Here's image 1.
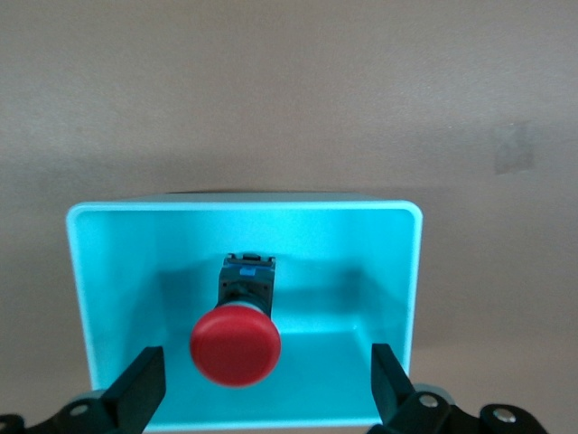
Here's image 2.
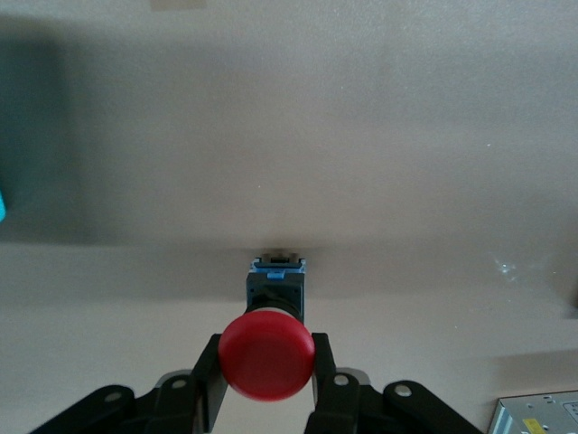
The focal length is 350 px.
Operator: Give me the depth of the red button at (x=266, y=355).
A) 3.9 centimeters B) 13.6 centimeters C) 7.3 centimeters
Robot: B)
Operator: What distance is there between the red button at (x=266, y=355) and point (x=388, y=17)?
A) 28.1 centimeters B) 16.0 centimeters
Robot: B)
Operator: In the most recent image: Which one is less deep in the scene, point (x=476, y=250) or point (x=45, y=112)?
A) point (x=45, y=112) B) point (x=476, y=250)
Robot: A)
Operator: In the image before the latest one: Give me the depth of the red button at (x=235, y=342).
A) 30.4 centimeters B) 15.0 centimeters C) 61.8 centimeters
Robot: B)
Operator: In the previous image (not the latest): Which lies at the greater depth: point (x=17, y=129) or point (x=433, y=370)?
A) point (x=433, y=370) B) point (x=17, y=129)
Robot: A)
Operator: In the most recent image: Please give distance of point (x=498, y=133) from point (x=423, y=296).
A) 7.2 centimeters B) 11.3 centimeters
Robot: B)
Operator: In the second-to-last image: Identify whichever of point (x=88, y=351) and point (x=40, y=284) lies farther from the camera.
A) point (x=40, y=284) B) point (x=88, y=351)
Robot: A)
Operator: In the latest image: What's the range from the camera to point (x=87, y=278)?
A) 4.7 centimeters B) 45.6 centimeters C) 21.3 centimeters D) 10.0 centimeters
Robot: C)
